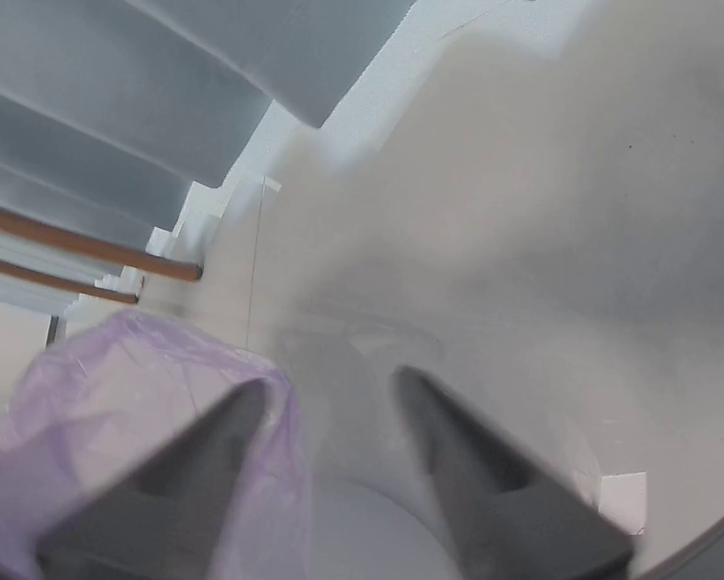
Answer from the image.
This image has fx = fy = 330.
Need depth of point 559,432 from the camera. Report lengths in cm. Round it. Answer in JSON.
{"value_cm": 16}

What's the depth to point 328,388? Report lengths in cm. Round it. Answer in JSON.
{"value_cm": 26}

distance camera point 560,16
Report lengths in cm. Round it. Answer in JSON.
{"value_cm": 17}

